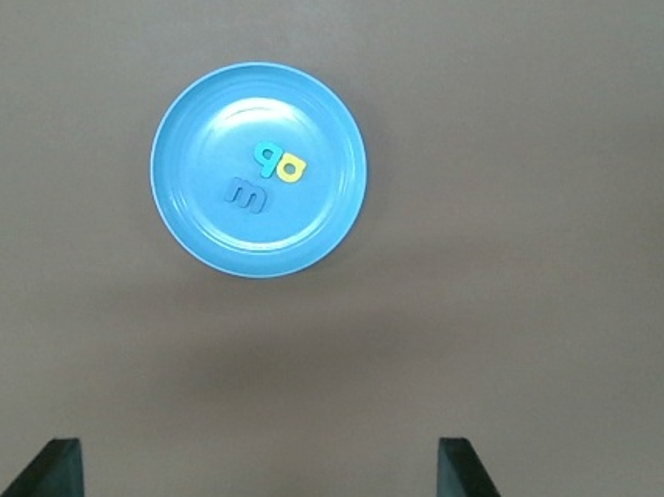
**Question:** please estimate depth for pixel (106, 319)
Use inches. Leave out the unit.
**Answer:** 23.0

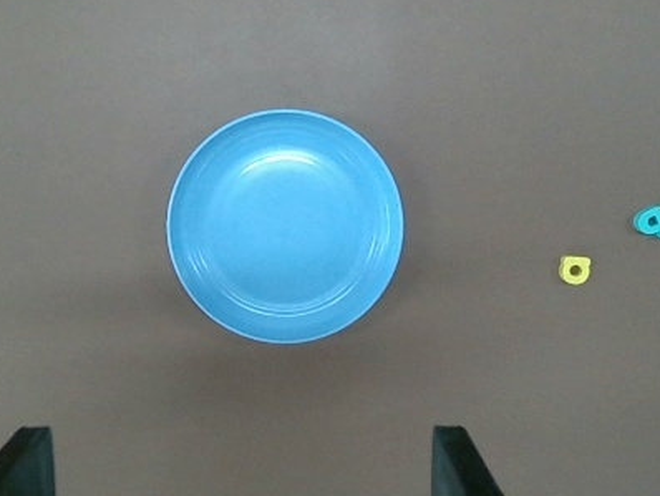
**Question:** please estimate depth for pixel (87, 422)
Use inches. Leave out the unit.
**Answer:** 22.5

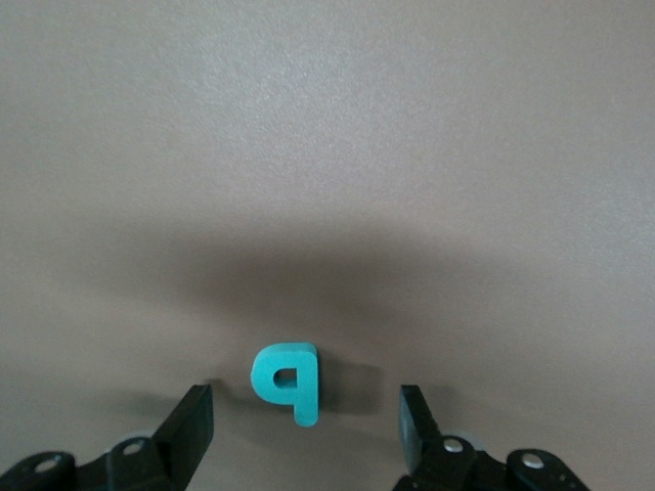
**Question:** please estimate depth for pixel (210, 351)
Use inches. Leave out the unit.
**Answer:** 6.1

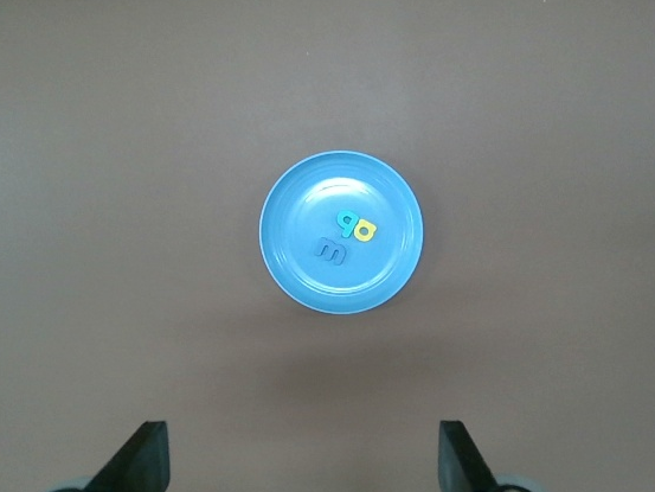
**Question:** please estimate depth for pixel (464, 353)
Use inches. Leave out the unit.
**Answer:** 23.2

